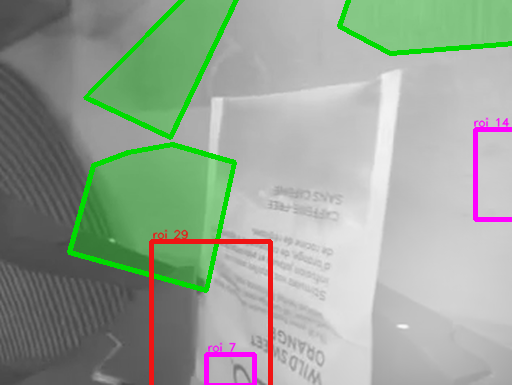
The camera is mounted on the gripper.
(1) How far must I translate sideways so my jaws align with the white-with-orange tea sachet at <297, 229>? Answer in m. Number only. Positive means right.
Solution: 0.005
